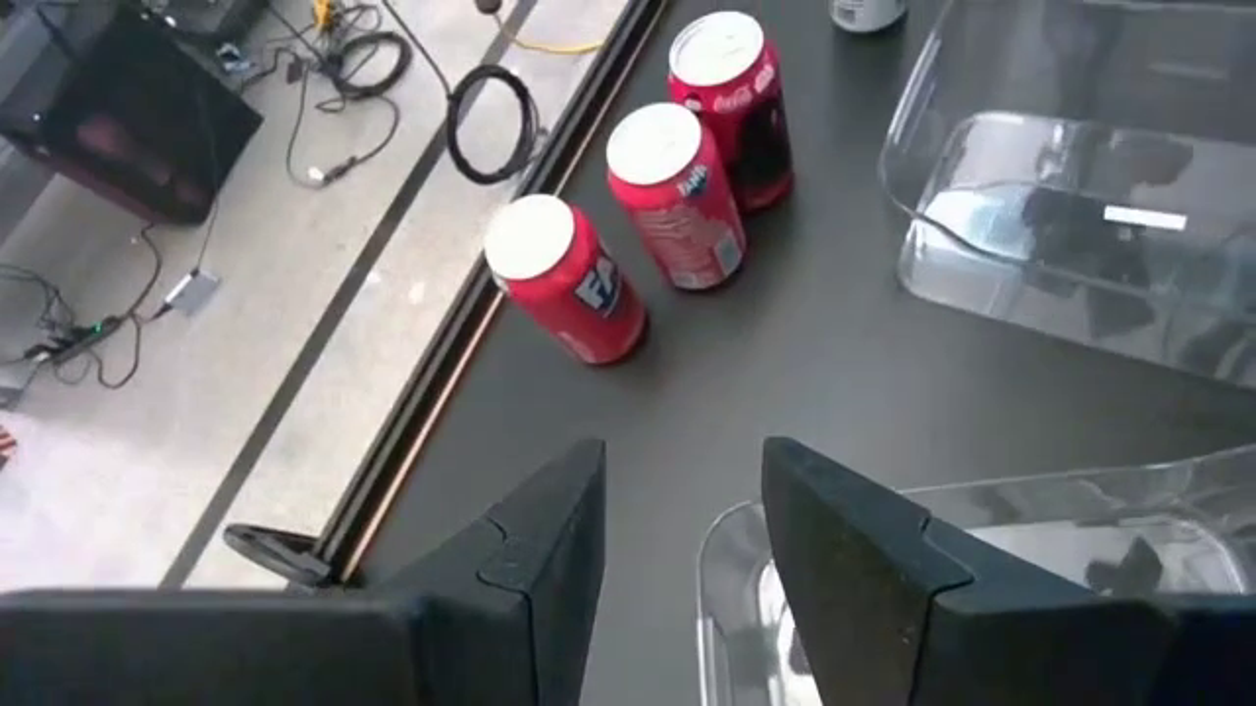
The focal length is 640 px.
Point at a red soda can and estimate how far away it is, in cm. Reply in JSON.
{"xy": [664, 173], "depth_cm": 34.3}
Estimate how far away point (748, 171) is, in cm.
41.3
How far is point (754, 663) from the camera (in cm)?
35.3
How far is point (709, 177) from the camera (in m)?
0.357
